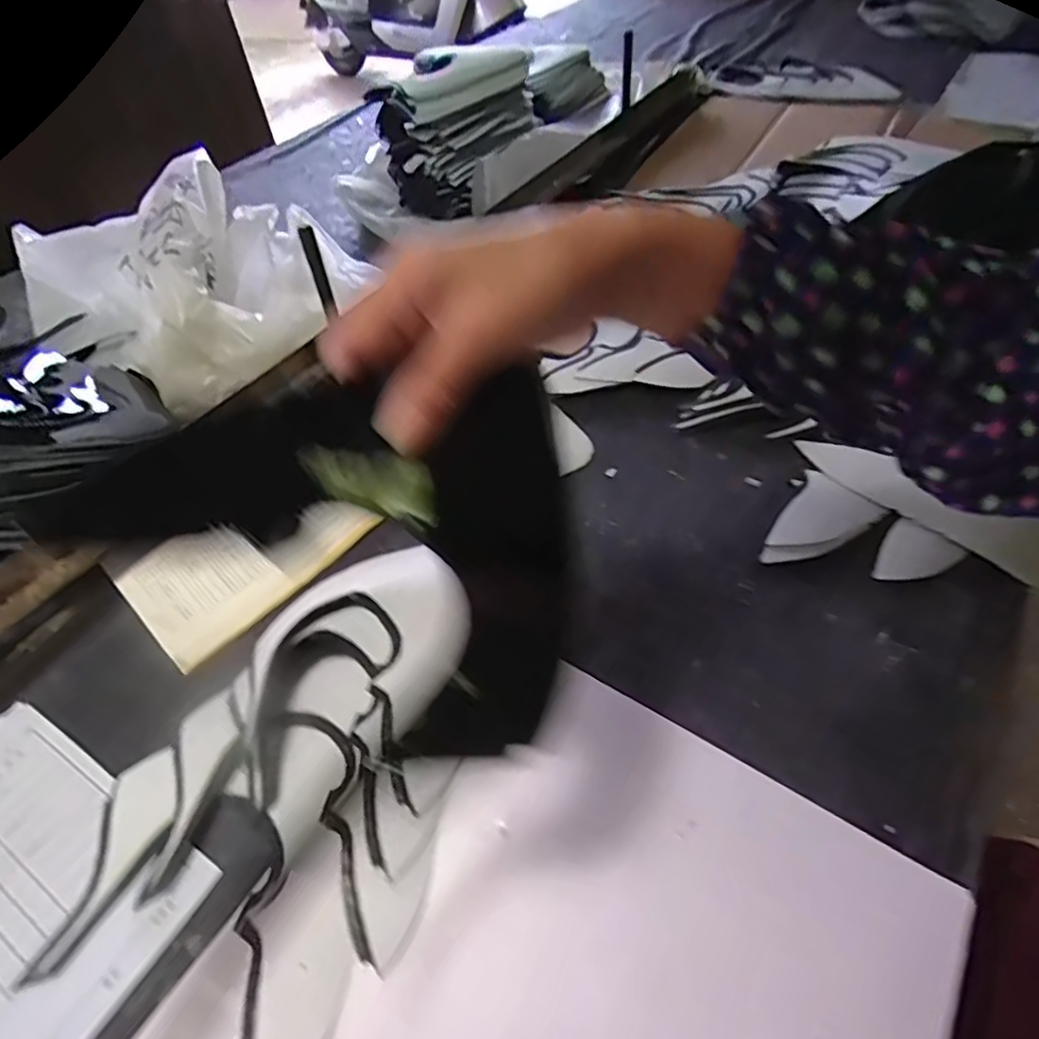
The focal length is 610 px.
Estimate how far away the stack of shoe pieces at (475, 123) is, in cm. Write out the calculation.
Edges: (397, 189), (587, 49)
Physical span ~ 35.7 cm
Apparent span = sqrt((587 - 397)**2 + (189 - 49)**2) = 236 px
Distance from the camera = focal length * physical span / apparent span = 610 * 35.7 / 236 = 92.3 cm
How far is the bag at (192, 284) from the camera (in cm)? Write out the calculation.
Edges: (12, 231), (375, 273)
Physical span ~ 38.0 cm
Apparent span = sqrt((375 - 12)**2 + (273 - 231)**2) = 365 px
Distance from the camera = focal length * physical span / apparent span = 610 * 38.0 / 365 = 63.5 cm
